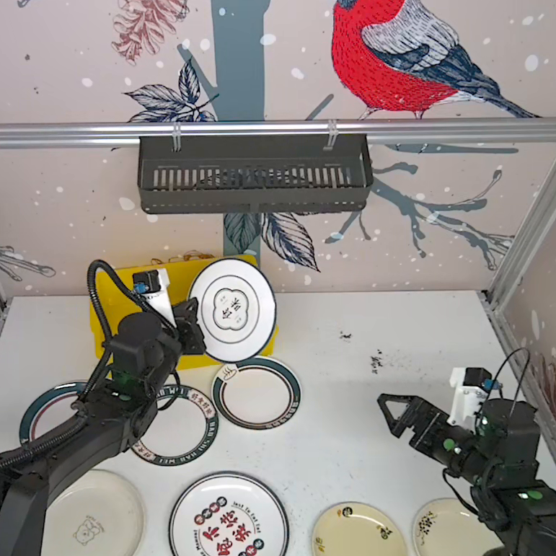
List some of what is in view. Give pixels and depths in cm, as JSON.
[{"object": "white plate red characters", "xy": [228, 531], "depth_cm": 87.8}, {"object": "black hanging wire basket", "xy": [331, 171], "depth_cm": 97.9}]
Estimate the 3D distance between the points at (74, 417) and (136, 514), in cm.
35.1
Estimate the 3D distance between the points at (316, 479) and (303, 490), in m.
0.032
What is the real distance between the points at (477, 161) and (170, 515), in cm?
89.3
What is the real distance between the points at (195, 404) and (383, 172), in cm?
60.2
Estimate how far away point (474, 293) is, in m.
1.267
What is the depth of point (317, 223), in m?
1.158
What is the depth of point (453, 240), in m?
1.189
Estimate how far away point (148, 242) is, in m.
1.165
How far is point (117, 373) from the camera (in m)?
0.693
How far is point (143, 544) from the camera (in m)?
0.857
